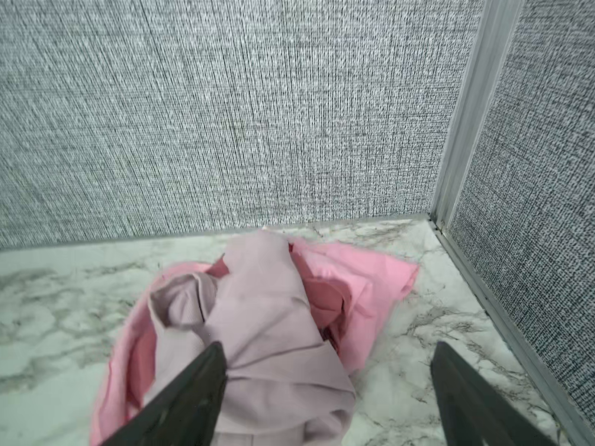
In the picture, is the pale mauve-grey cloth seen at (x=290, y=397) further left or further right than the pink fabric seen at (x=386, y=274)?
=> left
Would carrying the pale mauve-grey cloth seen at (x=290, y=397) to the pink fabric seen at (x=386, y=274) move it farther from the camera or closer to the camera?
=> farther
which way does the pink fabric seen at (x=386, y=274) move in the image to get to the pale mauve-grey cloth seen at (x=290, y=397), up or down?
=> down
